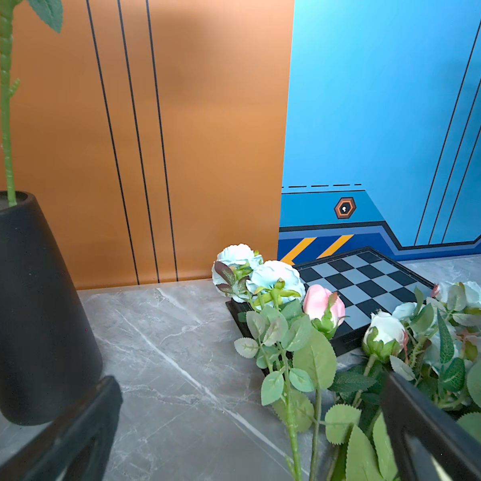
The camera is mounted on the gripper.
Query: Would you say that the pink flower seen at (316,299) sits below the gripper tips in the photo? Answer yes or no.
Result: no
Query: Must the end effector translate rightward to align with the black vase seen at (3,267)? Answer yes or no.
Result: no
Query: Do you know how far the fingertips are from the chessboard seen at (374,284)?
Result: 40.2 cm
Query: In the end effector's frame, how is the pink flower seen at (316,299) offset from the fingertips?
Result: right: 7.7 cm, then down: 12.8 cm, then forward: 20.1 cm
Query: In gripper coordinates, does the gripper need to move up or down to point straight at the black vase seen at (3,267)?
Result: down
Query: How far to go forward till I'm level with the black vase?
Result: 12.1 cm
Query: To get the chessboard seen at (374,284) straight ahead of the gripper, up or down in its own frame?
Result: down
